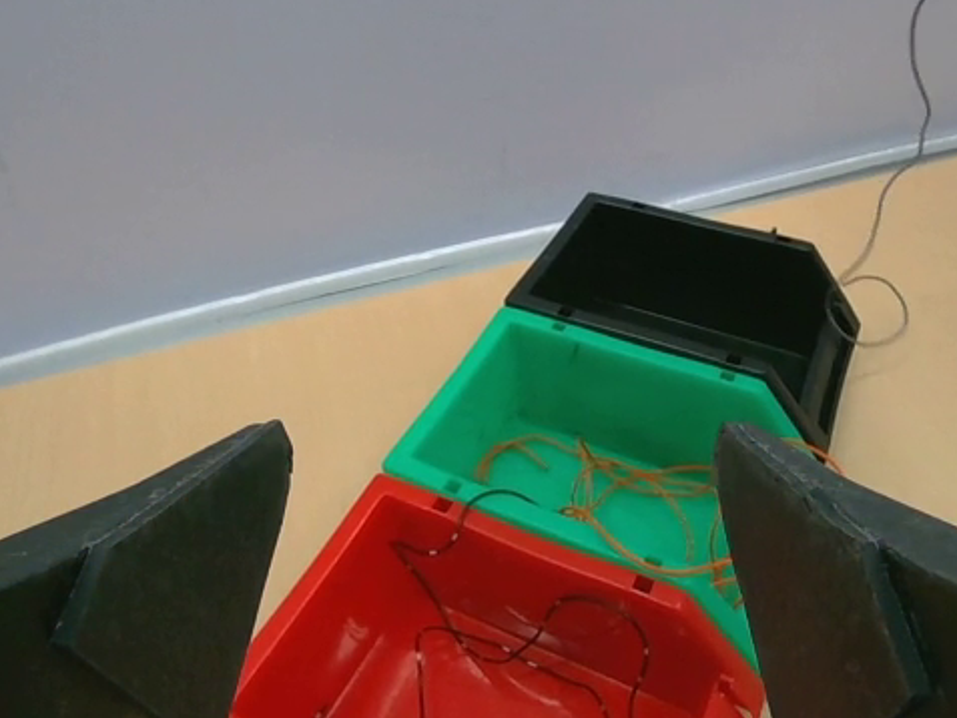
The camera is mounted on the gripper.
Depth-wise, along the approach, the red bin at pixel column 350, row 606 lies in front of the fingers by 4.0cm.
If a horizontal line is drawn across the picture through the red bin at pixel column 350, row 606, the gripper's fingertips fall above it.
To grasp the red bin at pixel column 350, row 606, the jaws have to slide left.
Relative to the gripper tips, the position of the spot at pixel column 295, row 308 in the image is higher.
